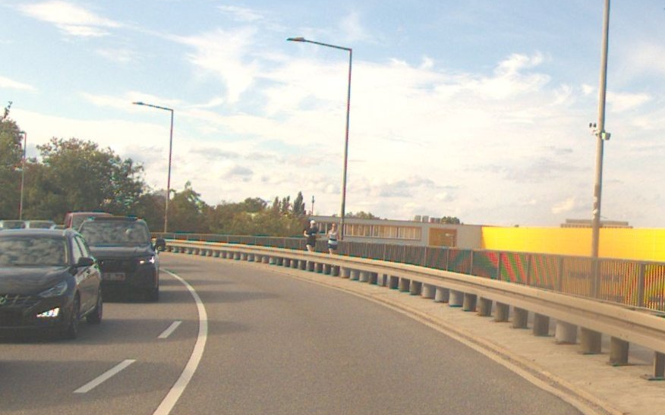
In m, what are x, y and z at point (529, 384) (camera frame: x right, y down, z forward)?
(1.95, 1.67, 12.01)

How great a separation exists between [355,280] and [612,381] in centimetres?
2288

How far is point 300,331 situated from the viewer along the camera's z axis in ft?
61.1

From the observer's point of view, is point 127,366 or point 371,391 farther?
point 127,366

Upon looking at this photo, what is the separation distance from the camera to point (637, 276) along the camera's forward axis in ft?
70.0

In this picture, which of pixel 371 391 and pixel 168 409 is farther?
pixel 371 391

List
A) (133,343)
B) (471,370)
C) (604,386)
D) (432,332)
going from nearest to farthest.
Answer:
(604,386) → (471,370) → (133,343) → (432,332)

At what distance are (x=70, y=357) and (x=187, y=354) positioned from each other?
1.38 m

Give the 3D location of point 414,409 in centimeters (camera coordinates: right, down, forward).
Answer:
(70, 165, 1049)

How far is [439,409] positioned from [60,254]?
396 inches

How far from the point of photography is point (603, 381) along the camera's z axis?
11.7 m

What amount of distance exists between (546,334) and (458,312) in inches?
192

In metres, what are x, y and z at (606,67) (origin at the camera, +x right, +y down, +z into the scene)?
(5.58, -2.73, 24.69)

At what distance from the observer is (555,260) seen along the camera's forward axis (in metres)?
26.4

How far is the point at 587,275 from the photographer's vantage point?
24.3m

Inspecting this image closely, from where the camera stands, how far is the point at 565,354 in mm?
14165

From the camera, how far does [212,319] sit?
2106 cm

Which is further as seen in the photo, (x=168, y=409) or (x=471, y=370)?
(x=471, y=370)

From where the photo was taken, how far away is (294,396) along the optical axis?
11238mm

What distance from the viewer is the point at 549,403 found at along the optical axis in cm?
1072

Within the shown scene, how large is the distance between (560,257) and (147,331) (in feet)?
35.3

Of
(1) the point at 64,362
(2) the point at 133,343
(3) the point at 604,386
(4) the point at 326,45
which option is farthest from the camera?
(4) the point at 326,45

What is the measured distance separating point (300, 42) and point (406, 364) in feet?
120
